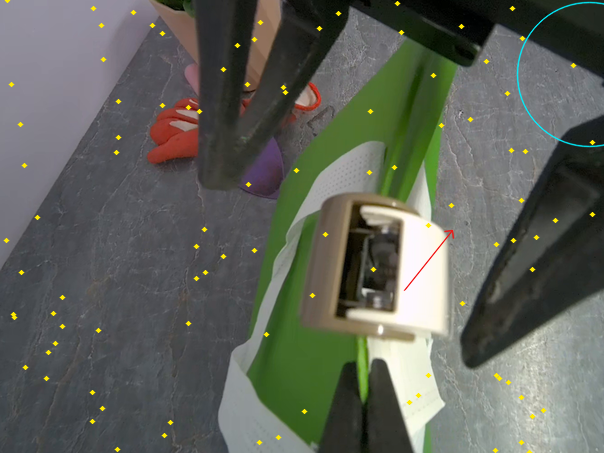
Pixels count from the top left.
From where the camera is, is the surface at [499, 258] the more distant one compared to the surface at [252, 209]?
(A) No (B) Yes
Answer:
(A)
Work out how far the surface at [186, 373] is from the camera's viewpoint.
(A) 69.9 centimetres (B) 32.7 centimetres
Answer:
(B)
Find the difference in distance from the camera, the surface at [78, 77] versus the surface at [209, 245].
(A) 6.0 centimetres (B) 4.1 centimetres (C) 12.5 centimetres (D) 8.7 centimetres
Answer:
(A)
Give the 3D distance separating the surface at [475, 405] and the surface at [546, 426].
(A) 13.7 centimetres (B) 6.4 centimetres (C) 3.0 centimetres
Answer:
(B)
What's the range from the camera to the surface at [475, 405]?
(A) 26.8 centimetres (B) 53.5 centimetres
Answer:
(A)
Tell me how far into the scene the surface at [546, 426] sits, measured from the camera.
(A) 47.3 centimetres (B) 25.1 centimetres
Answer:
(B)
